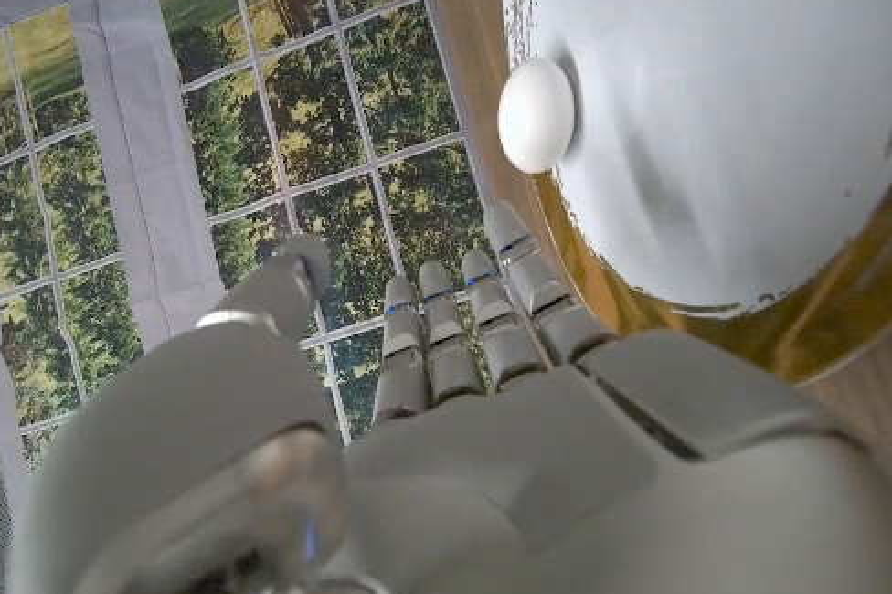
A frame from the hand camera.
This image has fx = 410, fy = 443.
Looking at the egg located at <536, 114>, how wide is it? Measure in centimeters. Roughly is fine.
~4 cm
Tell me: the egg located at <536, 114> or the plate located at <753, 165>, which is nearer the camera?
The plate
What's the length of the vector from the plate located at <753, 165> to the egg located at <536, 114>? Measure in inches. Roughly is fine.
~5 in
